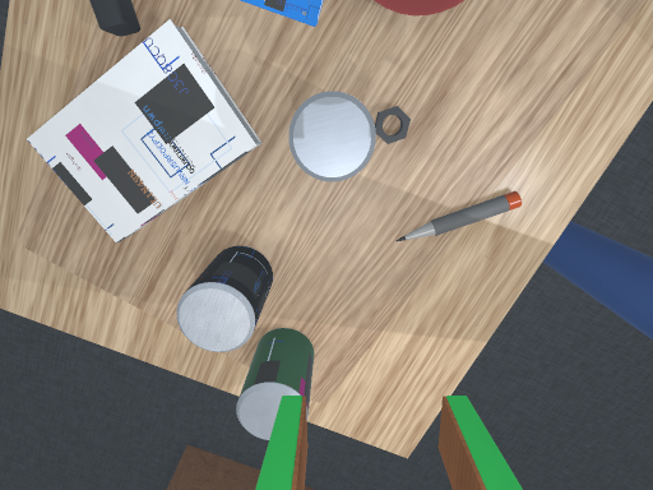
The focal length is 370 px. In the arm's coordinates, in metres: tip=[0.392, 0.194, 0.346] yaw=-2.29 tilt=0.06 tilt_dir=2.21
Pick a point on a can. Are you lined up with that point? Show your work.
Can: at (332, 135)
Going straight down, the gripper lands at: (346, 190)
Gap right in the image ≈ -0.014 m
Gap up in the image ≈ 0.063 m
Image right, in the arm's axes = (cos(yaw), sin(yaw)) = (cos(-2.29), sin(-2.29)) = (-0.659, -0.752)
Image up, in the arm's axes = (-sin(yaw), cos(yaw)) = (0.752, -0.659)
Move = gap right × image right + gap up × image up = -0.014 × (-0.659, -0.752) + 0.063 × (0.752, -0.659) = (0.057, -0.031) m
Goal = tip + move = (0.392, 0.194) + (0.057, -0.031) = (0.449, 0.163) m
Length of the move = √(0.057² + (-0.031)²) = 0.065 m
Lined up (within 0.02 m)? 0.065 ≥ 0.02, so no
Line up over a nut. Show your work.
Nut: at (402, 129)
Going straight down, the gripper lands at: (346, 190)
Gap right in the image ≈ 0.055 m
Gap up in the image ≈ 0.063 m
Image right, in the arm's axes = (cos(yaw), sin(yaw)) = (cos(-2.29), sin(-2.29)) = (-0.659, -0.752)
Image up, in the arm's axes = (-sin(yaw), cos(yaw)) = (0.752, -0.659)
Move = gap right × image right + gap up × image up = 0.055 × (-0.659, -0.752) + 0.063 × (0.752, -0.659) = (0.011, -0.083) m
Goal = tip + move = (0.392, 0.194) + (0.011, -0.083) = (0.403, 0.111) m
Length of the move = √(0.011² + (-0.083)²) = 0.084 m
Lined up to begin with (within 0.02 m)? 0.084 ≥ 0.02, so no
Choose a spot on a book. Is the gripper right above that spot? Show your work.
Book: at (146, 133)
Going straight down, the gripper lands at: (346, 190)
Gap right in the image ≈ -0.200 m
Gap up in the image ≈ 0.064 m
Image right, in the arm's axes = (cos(yaw), sin(yaw)) = (cos(-2.29), sin(-2.29)) = (-0.659, -0.752)
Image up, in the arm's axes = (-sin(yaw), cos(yaw)) = (0.752, -0.659)
Move = gap right × image right + gap up × image up = -0.200 × (-0.659, -0.752) + 0.064 × (0.752, -0.659) = (0.180, 0.108) m
Goal = tip + move = (0.392, 0.194) + (0.180, 0.108) = (0.572, 0.302) m
Length of the move = √(0.180² + 0.108²) = 0.210 m
Lined up (within 0.02 m)? 0.210 ≥ 0.02, so no
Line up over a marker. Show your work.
Marker: at (467, 216)
Going straight down, the gripper lands at: (346, 190)
Gap right in the image ≈ 0.129 m
Gap up in the image ≈ -0.027 m
Image right, in the arm's axes = (cos(yaw), sin(yaw)) = (cos(-2.29), sin(-2.29)) = (-0.659, -0.752)
Image up, in the arm's axes = (-sin(yaw), cos(yaw)) = (0.752, -0.659)
Move = gap right × image right + gap up × image up = 0.129 × (-0.659, -0.752) + (-0.027) × (0.752, -0.659) = (-0.105, -0.079) m
Goal = tip + move = (0.392, 0.194) + (-0.105, -0.079) = (0.287, 0.115) m
Length of the move = √((-0.105)² + (-0.079)²) = 0.131 m
Lined up to begin with (within 0.02 m)? 0.131 ≥ 0.02, so no
